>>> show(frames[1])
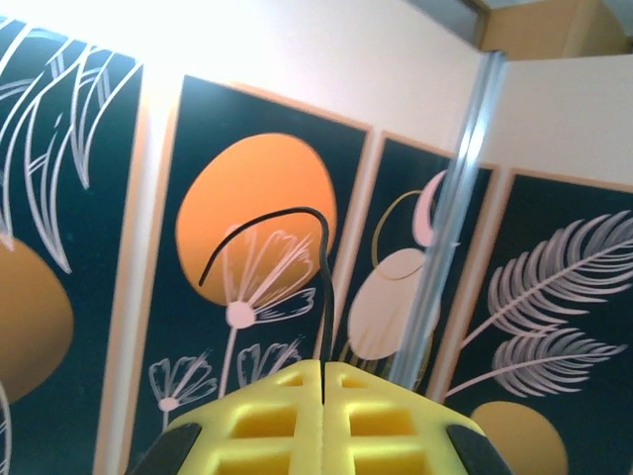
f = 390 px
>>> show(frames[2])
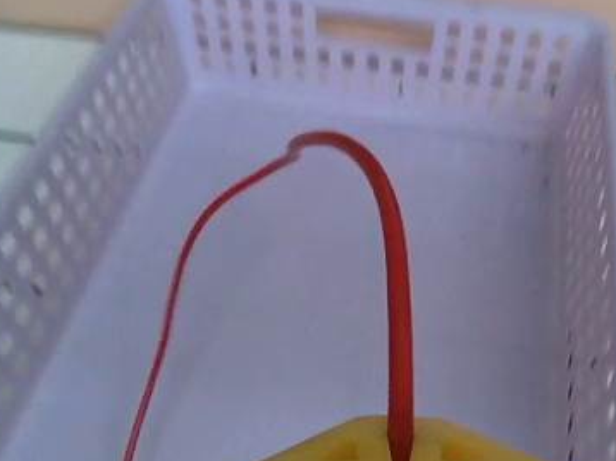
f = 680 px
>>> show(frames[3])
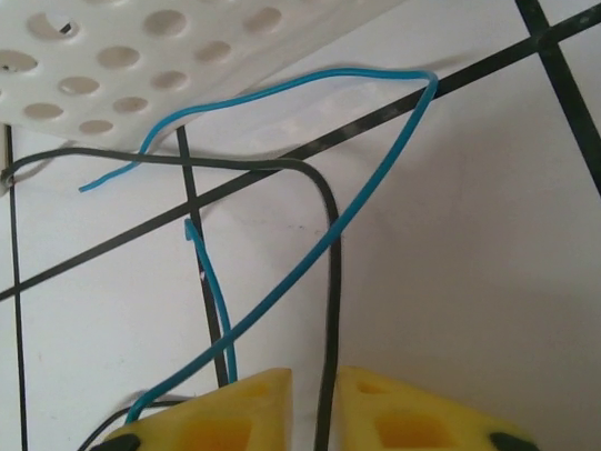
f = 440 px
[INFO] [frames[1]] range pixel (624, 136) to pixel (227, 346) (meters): 0.697
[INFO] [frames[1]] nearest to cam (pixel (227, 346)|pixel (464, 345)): pixel (227, 346)
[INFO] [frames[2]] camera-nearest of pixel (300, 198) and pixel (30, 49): pixel (300, 198)
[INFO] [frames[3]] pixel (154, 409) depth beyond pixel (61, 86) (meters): 0.028
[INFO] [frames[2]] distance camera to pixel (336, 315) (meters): 0.336
